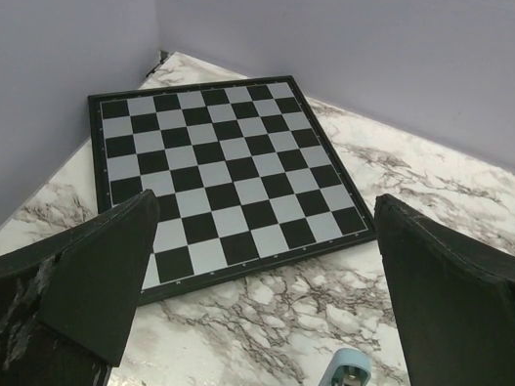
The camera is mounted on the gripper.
The chessboard measures 31.4 cm across.
